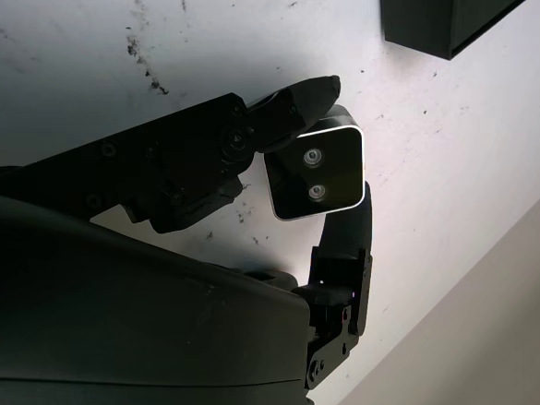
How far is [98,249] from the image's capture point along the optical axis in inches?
2.15

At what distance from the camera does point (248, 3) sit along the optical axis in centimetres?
13.0

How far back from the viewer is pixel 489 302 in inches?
29.82

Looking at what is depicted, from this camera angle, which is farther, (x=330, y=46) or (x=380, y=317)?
(x=380, y=317)

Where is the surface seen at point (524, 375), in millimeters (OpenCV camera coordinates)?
(502, 342, 689)

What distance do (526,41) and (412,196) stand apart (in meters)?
0.14

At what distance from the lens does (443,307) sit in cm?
75.1

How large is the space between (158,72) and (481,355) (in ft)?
2.73

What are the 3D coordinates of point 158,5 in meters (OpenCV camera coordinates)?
(-0.035, -0.061, 0.114)

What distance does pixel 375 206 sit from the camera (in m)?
0.28

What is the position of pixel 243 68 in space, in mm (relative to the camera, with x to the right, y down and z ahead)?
(-10, -53, 143)

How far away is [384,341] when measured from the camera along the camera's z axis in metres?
0.57

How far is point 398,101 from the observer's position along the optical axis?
216mm

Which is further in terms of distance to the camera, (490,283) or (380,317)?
(490,283)

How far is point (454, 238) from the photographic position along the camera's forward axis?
46.1cm

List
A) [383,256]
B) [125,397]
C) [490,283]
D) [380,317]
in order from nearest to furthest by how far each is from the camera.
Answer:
[125,397] < [383,256] < [380,317] < [490,283]

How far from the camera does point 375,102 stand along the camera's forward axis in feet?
0.67

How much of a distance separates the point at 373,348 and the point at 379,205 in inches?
14.04

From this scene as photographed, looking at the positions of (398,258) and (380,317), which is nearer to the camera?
(398,258)

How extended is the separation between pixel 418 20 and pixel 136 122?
123 millimetres

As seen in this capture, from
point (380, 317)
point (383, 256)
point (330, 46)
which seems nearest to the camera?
point (330, 46)

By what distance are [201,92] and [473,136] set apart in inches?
10.51

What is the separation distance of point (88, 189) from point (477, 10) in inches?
6.33
